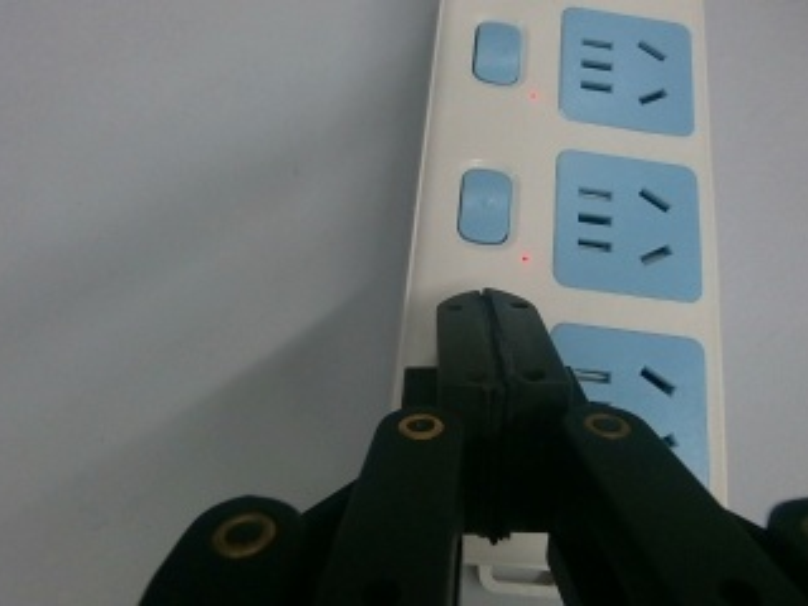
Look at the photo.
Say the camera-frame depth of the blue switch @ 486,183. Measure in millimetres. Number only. 124
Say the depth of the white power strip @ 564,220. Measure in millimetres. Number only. 123
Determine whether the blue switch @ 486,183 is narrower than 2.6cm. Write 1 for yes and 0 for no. 1
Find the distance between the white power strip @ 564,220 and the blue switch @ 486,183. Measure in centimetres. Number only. 2.0
